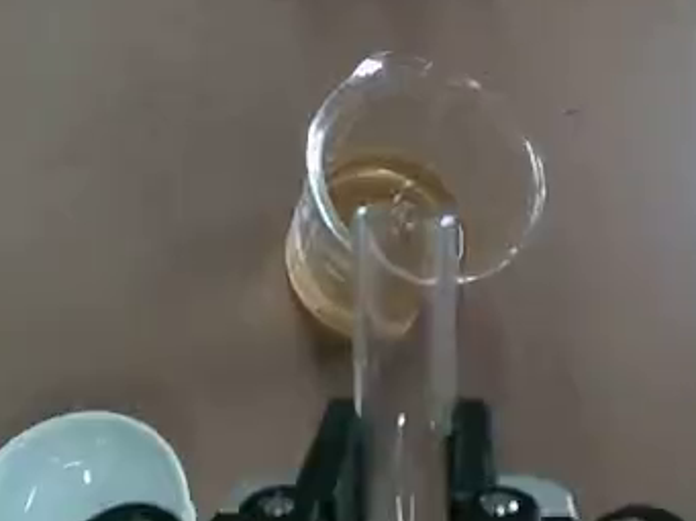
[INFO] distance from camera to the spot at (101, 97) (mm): 340
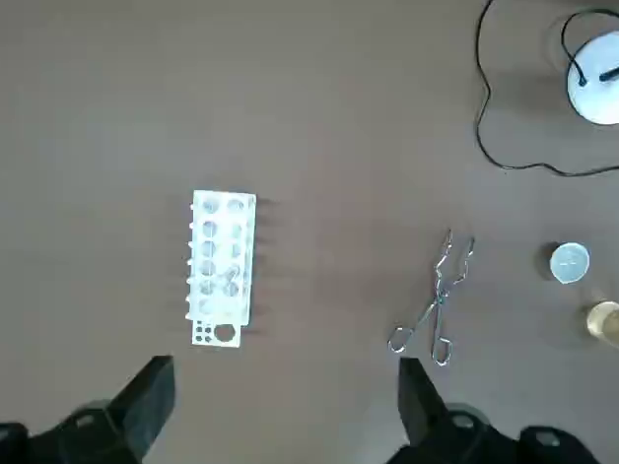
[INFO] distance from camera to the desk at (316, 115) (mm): 612
